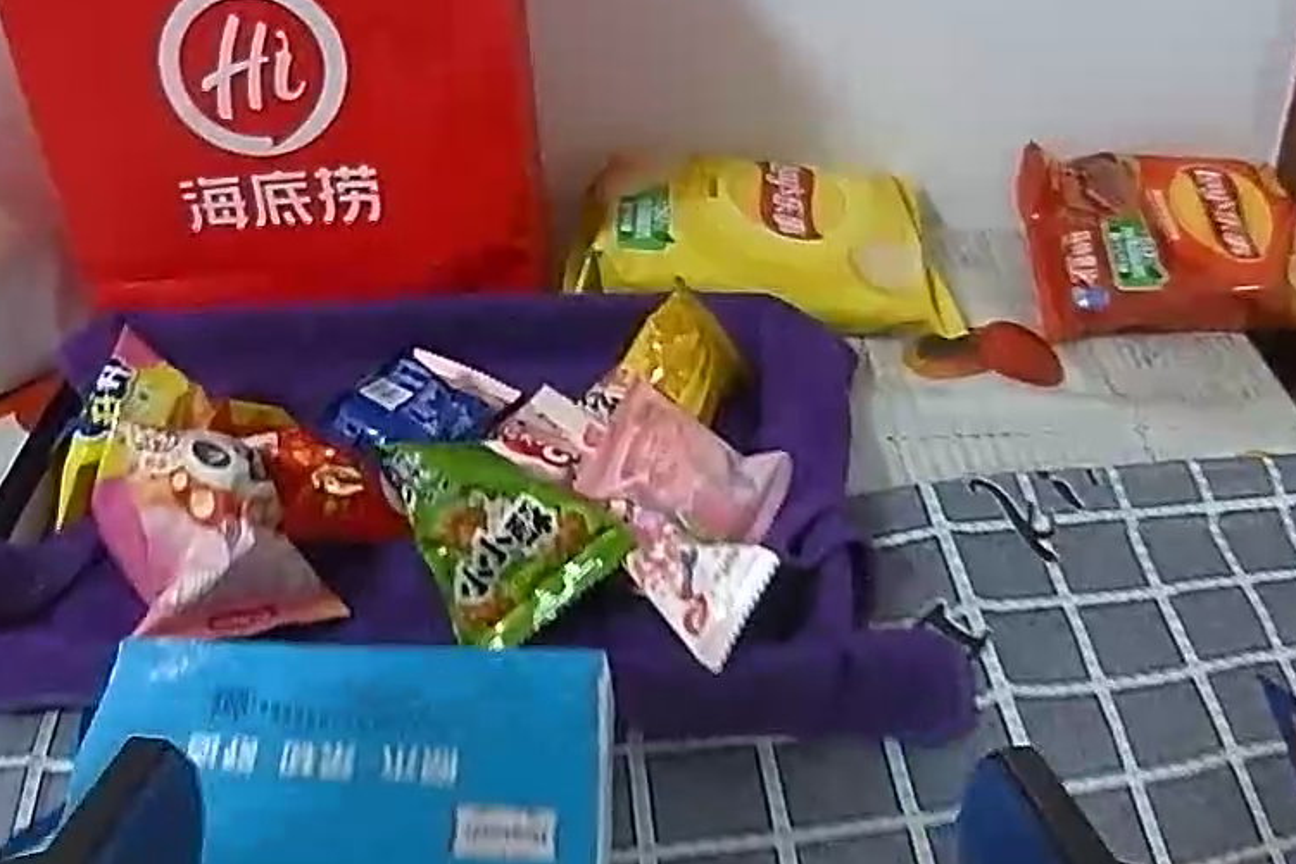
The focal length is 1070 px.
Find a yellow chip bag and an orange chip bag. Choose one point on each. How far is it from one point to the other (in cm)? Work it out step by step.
Yellow chip bag: pixel (761, 226), depth ≈ 49.8 cm
Orange chip bag: pixel (1167, 244), depth ≈ 49.0 cm
Gap across the image ≈ 22.1 cm
Depth gap = 49.8 - 49.0 = 0.8 cm
Distance = √(gap across the image² + depth gap²) = √(22.1² + 0.8²) = 22.1 cm
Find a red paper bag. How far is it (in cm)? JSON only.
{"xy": [270, 54], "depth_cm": 40.4}
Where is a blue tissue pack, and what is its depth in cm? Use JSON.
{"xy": [373, 813], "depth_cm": 26.3}
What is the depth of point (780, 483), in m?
0.39
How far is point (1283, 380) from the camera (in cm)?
61.2
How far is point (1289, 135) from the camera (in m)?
0.53
